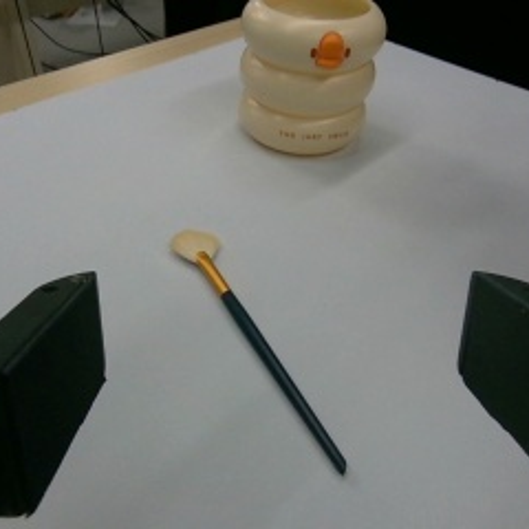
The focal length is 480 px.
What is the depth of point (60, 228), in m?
0.302
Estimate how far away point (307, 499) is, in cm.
19.4
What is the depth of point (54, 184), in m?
0.335
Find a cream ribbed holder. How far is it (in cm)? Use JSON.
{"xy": [314, 38], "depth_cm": 30.7}
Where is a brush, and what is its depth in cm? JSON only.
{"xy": [195, 245], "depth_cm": 29.3}
